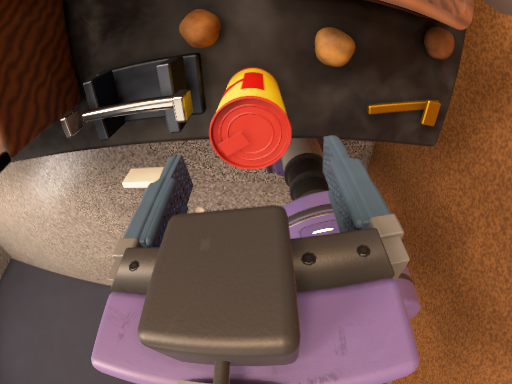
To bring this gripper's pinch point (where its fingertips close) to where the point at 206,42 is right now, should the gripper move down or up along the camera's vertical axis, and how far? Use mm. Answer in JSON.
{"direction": "up", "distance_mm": 141}

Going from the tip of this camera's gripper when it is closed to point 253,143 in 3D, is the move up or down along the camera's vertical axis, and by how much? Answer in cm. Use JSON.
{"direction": "up", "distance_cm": 2.0}

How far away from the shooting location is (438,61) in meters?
0.224

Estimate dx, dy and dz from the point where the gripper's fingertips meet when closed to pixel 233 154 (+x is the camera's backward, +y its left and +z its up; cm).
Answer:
(-4.4, 1.8, 1.2)

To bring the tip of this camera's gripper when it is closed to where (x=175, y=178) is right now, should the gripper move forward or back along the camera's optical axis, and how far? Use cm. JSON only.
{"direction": "back", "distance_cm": 1.8}

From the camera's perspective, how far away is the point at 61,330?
7.211ft

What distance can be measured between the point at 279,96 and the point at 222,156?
0.079m

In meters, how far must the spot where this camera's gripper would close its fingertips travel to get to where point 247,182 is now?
1.426

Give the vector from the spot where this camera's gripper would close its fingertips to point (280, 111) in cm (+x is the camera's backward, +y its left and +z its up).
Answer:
(-1.4, -2.0, 4.1)

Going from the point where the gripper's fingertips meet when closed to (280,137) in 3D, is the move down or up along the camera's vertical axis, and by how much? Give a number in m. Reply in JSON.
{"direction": "up", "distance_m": 0.025}

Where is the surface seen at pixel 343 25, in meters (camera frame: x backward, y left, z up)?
(-0.215, -0.105, 0.200)

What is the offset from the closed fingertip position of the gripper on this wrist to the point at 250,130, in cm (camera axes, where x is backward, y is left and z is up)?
(-2.9, 0.3, 3.0)

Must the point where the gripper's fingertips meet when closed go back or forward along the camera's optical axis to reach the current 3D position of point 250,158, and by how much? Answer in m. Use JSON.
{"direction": "forward", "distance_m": 0.047}

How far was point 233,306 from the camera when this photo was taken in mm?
38

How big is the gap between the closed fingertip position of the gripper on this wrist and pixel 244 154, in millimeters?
47

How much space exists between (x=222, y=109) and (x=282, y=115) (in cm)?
4.8

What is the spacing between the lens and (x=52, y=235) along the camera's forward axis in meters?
2.145

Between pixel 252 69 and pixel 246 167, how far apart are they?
13.0 centimetres

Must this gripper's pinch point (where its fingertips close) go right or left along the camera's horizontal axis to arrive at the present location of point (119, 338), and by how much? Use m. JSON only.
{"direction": "left", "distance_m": 0.039}

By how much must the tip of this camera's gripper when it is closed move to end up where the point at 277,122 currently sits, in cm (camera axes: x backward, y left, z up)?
(-2.4, -1.9, 3.5)
